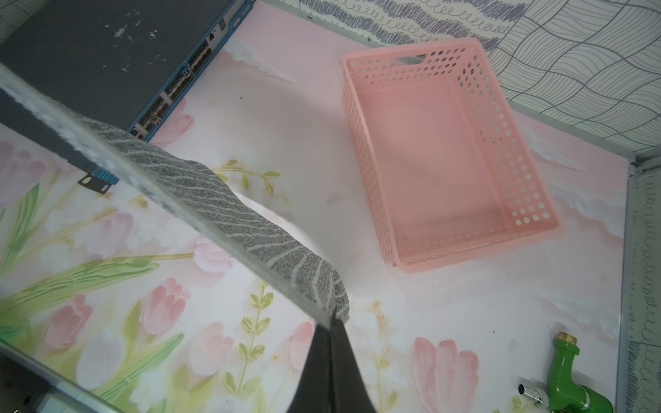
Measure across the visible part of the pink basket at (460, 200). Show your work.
Real size ≈ 33.6 cm
Edges: (422, 43), (476, 257)
Size in pixels = √((476 − 422)² + (257 − 43)²) = 221 px
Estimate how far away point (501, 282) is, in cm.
39.0
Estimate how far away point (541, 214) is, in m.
0.348
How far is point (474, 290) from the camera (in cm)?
38.6
